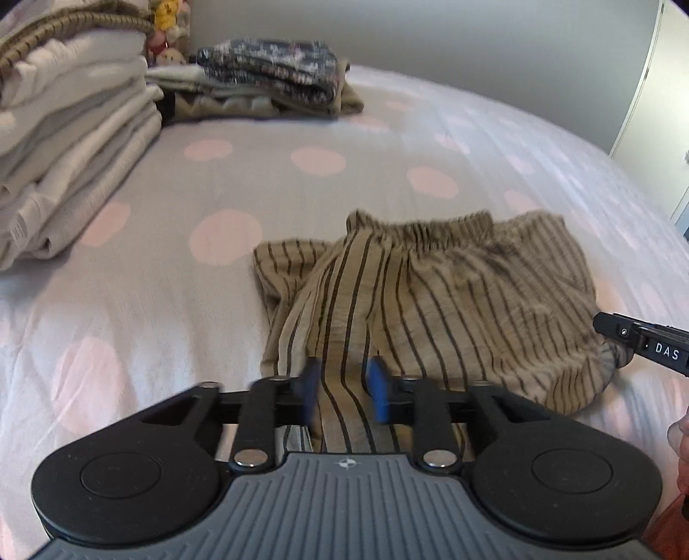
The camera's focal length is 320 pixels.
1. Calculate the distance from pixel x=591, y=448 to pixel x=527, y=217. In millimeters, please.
I'd say 324 mm.
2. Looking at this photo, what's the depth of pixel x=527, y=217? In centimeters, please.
Looks like 31.6 cm.
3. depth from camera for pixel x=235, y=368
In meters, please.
The depth is 0.195 m.
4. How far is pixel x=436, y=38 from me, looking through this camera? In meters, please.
Around 1.319 m.
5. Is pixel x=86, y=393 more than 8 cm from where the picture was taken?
Yes
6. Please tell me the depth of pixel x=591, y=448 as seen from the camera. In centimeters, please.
5.0 cm or so.
